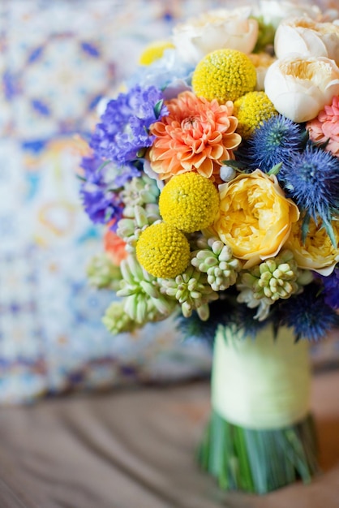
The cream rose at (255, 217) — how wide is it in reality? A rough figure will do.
7 cm.
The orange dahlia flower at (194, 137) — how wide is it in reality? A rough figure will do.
7 cm.
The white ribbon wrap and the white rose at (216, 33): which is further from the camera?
The white ribbon wrap.
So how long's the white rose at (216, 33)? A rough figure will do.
7 cm.
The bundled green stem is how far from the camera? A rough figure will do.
70 cm.
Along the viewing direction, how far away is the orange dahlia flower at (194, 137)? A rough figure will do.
57 cm.
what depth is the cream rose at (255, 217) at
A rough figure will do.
58 cm.
